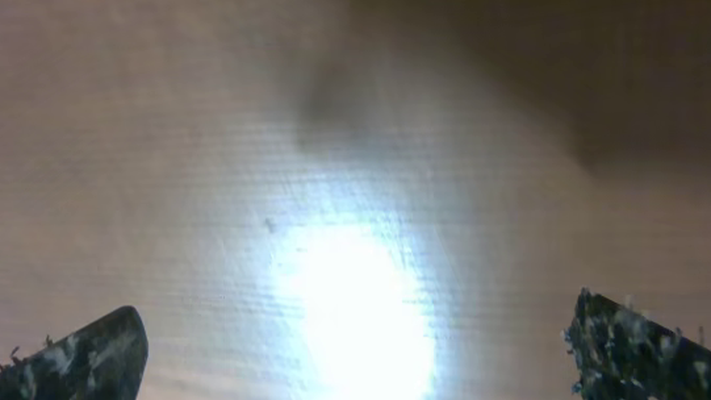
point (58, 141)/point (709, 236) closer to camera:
point (709, 236)
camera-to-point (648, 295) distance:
144 mm
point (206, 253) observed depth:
168 mm
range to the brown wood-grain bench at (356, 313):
165 mm
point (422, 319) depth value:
161 mm
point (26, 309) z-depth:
194 mm
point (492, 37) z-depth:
128 mm
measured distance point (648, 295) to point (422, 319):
76 mm
